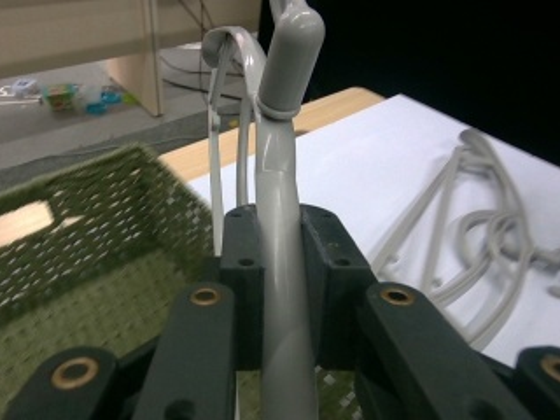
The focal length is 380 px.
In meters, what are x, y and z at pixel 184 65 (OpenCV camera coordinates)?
(-0.577, -0.871, 2.245)

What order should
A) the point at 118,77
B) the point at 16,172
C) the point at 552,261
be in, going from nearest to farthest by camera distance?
1. the point at 552,261
2. the point at 16,172
3. the point at 118,77

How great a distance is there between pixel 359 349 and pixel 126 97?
2.17m

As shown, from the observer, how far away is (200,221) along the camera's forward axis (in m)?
0.30

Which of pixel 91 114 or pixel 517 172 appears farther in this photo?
pixel 91 114

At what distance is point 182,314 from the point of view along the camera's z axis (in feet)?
0.22

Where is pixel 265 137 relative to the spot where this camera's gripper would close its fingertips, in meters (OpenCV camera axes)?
(-0.005, -0.033, 0.018)

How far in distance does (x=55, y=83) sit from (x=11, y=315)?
82.08 inches

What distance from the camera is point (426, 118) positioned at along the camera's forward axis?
0.70 meters

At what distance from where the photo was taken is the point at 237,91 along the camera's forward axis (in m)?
2.06

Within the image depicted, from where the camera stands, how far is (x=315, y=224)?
97 millimetres

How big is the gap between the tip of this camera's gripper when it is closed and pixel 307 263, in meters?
0.02

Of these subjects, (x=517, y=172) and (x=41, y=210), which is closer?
(x=41, y=210)

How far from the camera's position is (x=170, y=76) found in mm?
2159

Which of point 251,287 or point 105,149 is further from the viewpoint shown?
point 105,149

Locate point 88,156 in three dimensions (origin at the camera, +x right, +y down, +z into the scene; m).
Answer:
(-0.824, -0.230, 1.564)

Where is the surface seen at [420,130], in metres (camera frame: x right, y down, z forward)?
(0.237, -0.135, 0.666)

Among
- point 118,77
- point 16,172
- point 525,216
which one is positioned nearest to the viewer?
point 525,216

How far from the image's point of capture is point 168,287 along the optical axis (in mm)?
357

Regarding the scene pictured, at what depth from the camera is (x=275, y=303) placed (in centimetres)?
8.9

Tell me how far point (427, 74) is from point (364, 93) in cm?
50.5

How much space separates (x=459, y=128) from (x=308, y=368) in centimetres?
69.6

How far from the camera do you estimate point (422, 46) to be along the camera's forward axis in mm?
1166

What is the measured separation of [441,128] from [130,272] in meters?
0.57

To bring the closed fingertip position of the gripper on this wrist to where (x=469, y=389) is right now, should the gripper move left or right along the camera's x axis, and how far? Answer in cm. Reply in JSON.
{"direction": "right", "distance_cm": 2.6}

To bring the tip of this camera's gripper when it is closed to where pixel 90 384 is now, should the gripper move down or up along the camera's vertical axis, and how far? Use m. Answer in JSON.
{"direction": "down", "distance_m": 0.018}

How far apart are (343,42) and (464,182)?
1031mm
